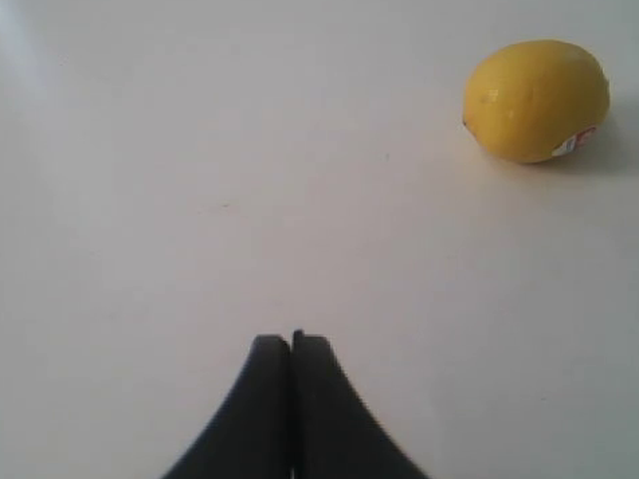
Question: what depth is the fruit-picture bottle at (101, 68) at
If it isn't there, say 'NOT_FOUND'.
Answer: NOT_FOUND

